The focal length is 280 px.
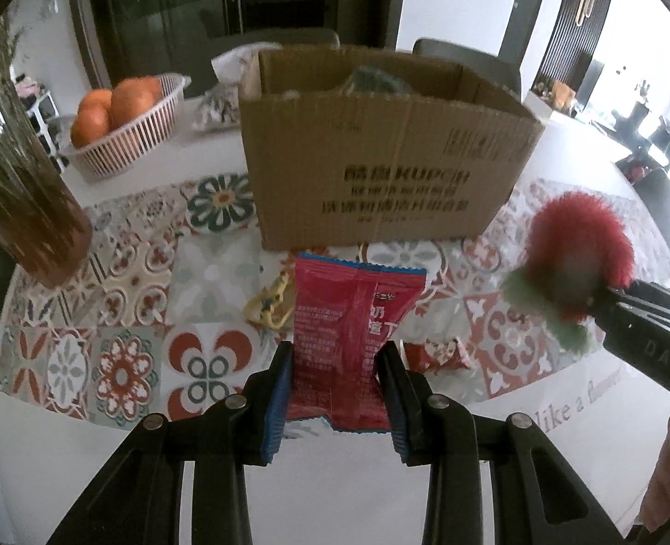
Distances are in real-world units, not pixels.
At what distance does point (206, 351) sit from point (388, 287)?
0.174 meters

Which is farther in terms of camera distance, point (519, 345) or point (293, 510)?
point (519, 345)

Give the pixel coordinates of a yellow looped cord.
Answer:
[270,305]

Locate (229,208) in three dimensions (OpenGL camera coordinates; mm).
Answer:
(-116, 70, -293)

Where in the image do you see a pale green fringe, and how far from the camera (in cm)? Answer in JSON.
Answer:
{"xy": [572, 337], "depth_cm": 11.2}

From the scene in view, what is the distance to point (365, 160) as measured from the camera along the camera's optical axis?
182 millimetres

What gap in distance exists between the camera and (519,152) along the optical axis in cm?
17.8

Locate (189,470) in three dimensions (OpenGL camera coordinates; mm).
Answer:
(-115, -155, -161)

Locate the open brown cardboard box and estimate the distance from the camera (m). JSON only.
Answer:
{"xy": [386, 167], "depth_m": 0.189}

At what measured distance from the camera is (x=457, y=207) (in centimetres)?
23.6

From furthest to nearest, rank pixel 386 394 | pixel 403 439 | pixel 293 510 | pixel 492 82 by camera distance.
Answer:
pixel 492 82, pixel 293 510, pixel 386 394, pixel 403 439

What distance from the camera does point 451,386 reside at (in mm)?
208

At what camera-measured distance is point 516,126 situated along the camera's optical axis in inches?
6.21

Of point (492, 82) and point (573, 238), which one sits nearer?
point (573, 238)

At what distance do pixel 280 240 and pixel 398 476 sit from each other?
22.1 centimetres

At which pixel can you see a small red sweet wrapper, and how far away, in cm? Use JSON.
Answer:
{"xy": [436, 354], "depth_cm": 20.4}

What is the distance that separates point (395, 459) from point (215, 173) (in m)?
0.364

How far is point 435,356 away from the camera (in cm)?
20.3

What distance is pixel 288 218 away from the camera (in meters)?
0.225

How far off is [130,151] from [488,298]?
510 millimetres

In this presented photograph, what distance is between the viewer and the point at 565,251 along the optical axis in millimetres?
106
